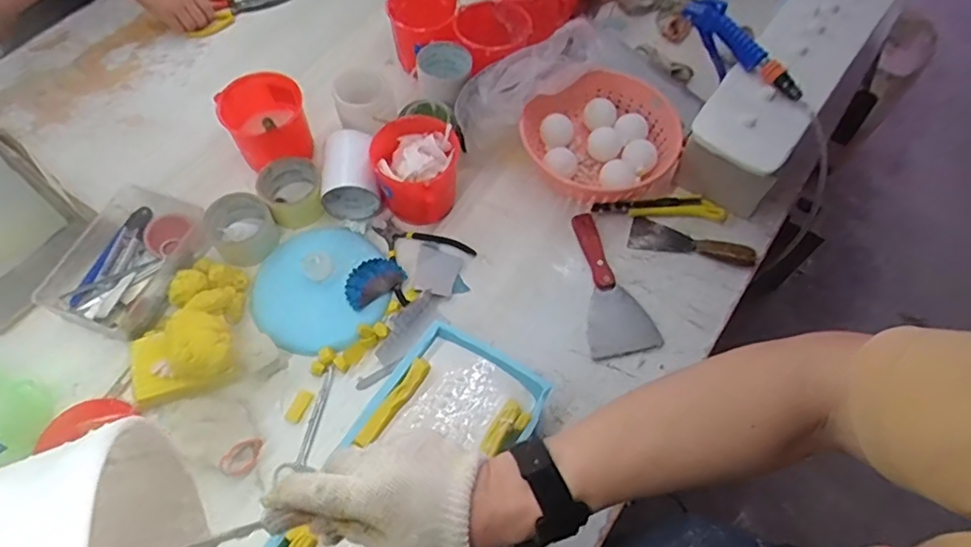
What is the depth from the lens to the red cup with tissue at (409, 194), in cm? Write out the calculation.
Edges: (415, 114), (415, 225)
Real size across the line of sight: about 15.6 cm
Apparent size = 225 - 114 = 111 px
Focal length: about 590 px
Depth = focal length * real size / apparent size = 590 * 15.6 / 111 = 82.9 cm
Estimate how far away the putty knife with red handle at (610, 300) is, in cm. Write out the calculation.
Edges: (588, 212), (620, 356)
Real size across the line of sight: about 20.3 cm
Apparent size = sqrt((620 - 588)^2 + (356 - 212)^2) = 148 px
Depth = focal length * real size / apparent size = 590 * 20.3 / 148 = 80.9 cm
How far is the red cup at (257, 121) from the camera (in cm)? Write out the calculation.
Edges: (237, 77), (260, 170)
Real size across the line of sight: about 14.3 cm
Apparent size = sqrt((260 - 237)^2 + (170 - 77)^2) = 96 px
Depth = focal length * real size / apparent size = 590 * 14.3 / 96 = 87.9 cm
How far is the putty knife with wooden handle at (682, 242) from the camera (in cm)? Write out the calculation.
Edges: (629, 233), (756, 254)
Real size across the line of sight: about 18.6 cm
Apparent size = sqrt((756 - 629)^2 + (254 - 233)^2) = 129 px
Depth = focal length * real size / apparent size = 590 * 18.6 / 129 = 85.1 cm
